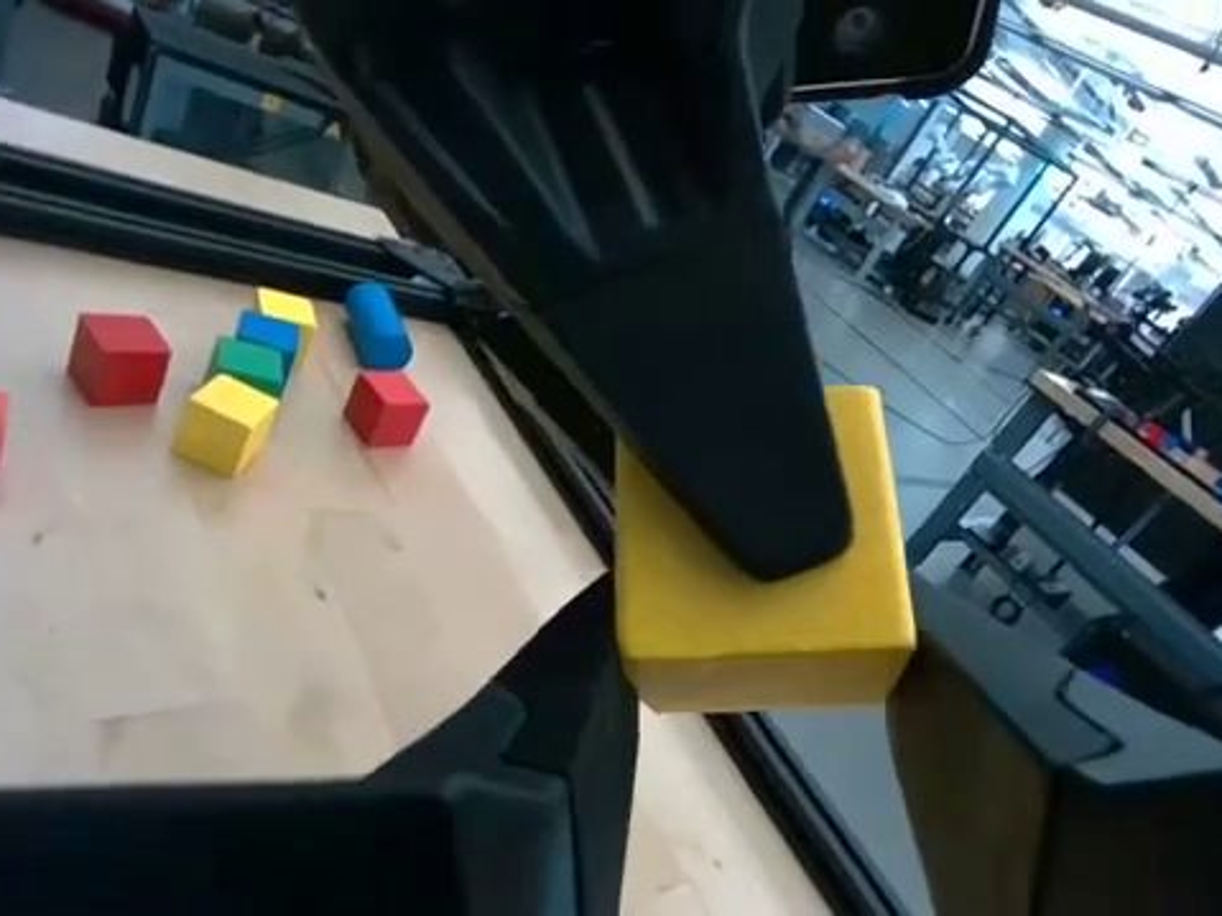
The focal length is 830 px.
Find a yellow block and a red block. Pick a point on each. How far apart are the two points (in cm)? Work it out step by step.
Yellow block: at (228, 419), depth: about 36.4 cm
Red block: at (118, 345), depth: about 35.9 cm
Difference in the image plane: about 5.6 cm
Depth difference = 36.4 - 35.9 = 0.5 cm
Straight-line distance = sqrt(difference in the image plane^2 + depth difference^2) = sqrt(5.6^2 + 0.5^2) = 5.6 cm
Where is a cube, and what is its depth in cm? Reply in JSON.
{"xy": [284, 304], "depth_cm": 46.3}
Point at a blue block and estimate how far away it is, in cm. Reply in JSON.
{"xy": [381, 338], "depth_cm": 50.3}
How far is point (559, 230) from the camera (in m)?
0.09
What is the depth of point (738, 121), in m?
0.09
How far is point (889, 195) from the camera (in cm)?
512.5
